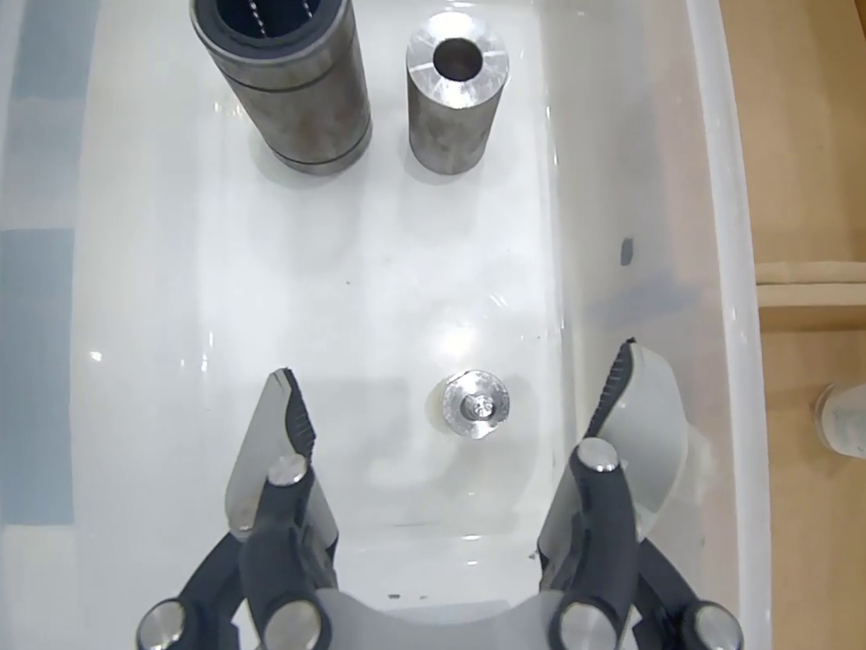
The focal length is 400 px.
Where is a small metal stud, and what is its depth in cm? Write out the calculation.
Location: (475, 405)
Edge pixels: (445, 421), (503, 384)
Size in pixels = √((503 - 445)² + (421 - 384)²) = 69 px
Physical size ≈ 2.5 cm
Depth = focal length × physical size / size in pixels = 400 × 2.5 / 69 = 14.5 cm
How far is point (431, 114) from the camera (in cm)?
14.8
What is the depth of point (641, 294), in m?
0.136
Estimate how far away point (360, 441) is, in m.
0.185
